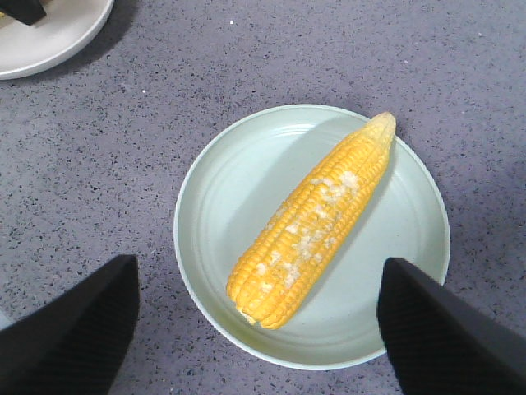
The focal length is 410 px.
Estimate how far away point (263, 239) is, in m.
0.260
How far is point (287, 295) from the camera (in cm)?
24.7
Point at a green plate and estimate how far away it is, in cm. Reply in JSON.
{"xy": [239, 182], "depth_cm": 31.7}
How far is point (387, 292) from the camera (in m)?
0.107
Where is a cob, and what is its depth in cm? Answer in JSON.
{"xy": [312, 226], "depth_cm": 25.7}
